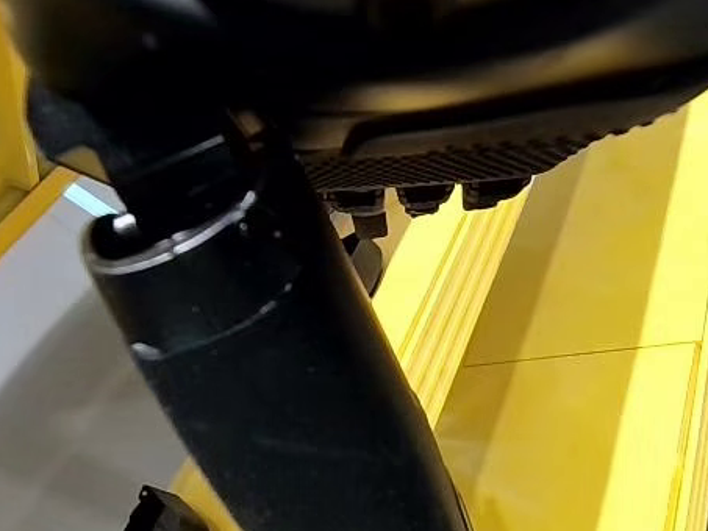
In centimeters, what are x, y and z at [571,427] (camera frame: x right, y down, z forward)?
(29.3, 21.9, 62.2)

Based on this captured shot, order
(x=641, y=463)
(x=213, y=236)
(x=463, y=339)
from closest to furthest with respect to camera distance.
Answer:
(x=213, y=236), (x=463, y=339), (x=641, y=463)

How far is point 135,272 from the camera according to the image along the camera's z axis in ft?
0.179

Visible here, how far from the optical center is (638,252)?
741mm

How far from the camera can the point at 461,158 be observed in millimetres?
70

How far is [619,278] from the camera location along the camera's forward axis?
0.733 m

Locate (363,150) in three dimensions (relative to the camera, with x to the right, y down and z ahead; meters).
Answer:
(0.001, -0.016, 0.067)

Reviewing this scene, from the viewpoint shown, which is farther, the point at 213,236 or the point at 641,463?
the point at 641,463

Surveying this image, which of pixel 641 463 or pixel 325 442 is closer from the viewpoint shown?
pixel 325 442

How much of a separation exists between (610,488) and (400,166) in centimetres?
61.0

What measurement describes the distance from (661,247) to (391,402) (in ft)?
2.617

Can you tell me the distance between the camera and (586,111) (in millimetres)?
60

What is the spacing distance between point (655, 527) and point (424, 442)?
0.563 metres

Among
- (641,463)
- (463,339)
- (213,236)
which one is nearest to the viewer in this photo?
(213,236)

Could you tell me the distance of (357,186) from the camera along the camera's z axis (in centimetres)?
7.8

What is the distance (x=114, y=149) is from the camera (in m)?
0.057

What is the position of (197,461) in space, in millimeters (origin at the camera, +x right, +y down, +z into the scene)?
(-21, 26, 61)

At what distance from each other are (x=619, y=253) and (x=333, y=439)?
833mm

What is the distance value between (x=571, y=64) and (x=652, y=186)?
2.982ft

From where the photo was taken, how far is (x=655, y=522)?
472 mm

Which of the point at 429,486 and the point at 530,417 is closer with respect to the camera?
the point at 429,486

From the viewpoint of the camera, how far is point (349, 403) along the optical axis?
0.195 feet

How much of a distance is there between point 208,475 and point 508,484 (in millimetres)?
680
